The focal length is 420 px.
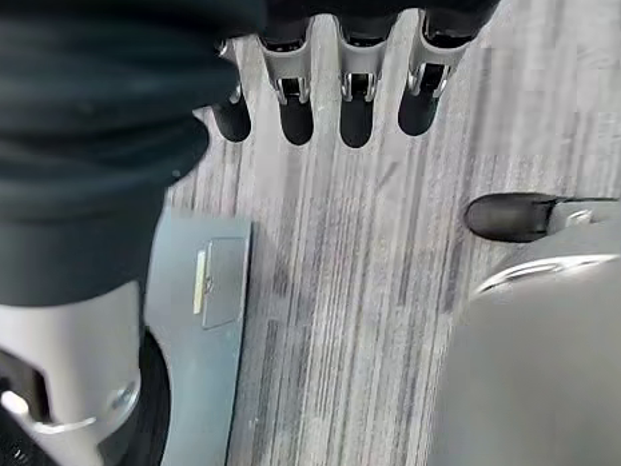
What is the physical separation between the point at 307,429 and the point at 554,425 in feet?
1.99

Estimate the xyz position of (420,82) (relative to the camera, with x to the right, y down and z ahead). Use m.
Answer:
(0.040, -0.056, 0.155)

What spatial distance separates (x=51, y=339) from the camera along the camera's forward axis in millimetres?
61

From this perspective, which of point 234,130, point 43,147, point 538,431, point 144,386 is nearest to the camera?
point 43,147

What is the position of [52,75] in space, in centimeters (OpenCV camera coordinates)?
(-2.8, -1.7, 4.6)

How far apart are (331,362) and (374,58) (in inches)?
22.51

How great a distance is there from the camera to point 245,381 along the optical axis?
2.390 feet

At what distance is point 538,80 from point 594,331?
0.49 m

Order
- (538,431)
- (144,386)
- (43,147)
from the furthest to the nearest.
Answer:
(144,386) > (538,431) > (43,147)

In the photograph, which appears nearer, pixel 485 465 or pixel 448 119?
pixel 485 465

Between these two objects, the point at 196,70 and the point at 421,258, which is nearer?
the point at 196,70

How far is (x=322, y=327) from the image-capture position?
65.9cm

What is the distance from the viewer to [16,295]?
57 millimetres

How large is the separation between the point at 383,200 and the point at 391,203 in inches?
0.49

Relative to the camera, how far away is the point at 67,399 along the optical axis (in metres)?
0.07

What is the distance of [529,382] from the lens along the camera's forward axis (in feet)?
0.48

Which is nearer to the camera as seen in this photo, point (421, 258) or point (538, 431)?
point (538, 431)

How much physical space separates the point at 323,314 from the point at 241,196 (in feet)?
0.79

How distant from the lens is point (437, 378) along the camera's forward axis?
58.4 centimetres

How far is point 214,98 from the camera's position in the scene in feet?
0.23

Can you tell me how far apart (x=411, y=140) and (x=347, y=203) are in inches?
5.05

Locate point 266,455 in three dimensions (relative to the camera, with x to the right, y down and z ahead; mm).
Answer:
(-74, 377, 714)

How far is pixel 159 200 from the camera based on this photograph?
0.06 m
